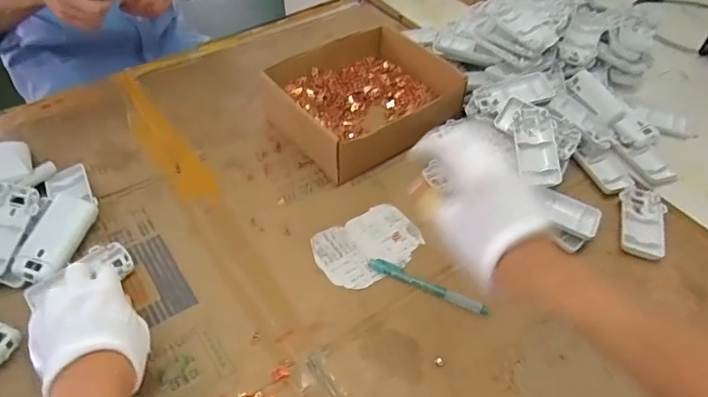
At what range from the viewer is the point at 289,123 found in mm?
611

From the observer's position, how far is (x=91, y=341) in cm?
37.3

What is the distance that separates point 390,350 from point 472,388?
80 mm

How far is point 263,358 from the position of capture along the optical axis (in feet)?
1.476

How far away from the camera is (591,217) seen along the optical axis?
53.9 centimetres

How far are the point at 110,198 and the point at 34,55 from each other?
1.389 feet

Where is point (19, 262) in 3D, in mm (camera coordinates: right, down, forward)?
(-324, 62, 482)

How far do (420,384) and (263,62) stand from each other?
1.774 ft

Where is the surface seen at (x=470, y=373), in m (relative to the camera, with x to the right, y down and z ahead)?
(0.106, 0.159, 0.447)

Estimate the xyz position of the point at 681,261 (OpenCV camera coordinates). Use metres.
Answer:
(0.354, 0.069, 0.534)

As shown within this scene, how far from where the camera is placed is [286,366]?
44.7 cm

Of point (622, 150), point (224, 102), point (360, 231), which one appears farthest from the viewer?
point (224, 102)

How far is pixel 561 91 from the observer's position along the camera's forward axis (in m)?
0.619

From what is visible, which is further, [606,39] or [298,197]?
[606,39]

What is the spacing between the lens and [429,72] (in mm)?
671

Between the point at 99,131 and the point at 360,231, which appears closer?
the point at 360,231

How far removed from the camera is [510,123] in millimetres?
580

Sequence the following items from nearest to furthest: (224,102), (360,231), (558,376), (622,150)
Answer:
(558,376) < (360,231) < (622,150) < (224,102)

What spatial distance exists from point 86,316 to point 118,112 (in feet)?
1.206

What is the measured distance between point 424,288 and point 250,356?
180mm

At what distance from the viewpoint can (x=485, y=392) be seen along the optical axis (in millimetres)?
438

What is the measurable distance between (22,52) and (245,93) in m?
0.410
